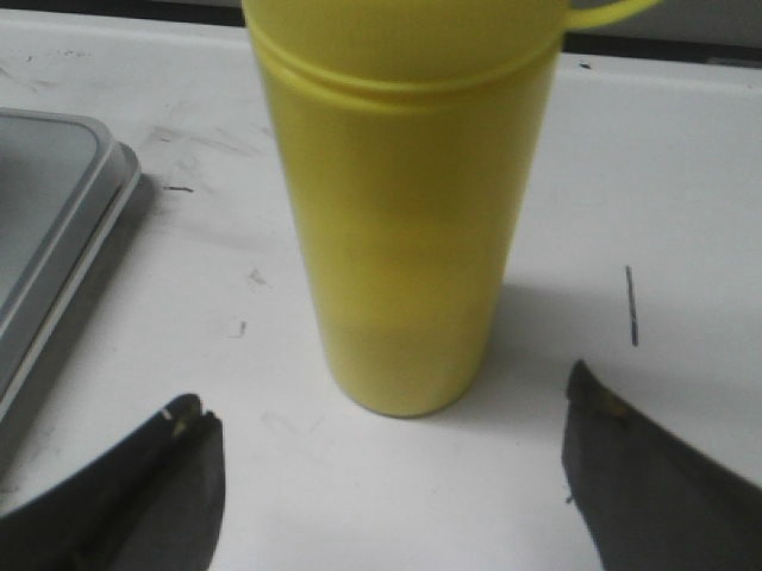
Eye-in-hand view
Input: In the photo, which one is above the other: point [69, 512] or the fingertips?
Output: the fingertips
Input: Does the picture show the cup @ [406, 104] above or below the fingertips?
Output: above
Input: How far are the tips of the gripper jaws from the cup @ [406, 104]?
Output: 6.3 centimeters
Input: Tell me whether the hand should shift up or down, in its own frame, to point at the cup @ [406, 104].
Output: up
